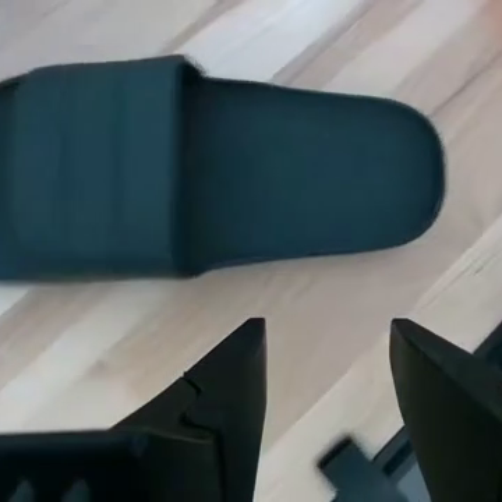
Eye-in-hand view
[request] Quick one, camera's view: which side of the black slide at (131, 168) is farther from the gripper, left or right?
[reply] left
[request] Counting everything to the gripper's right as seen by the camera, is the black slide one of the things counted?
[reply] no
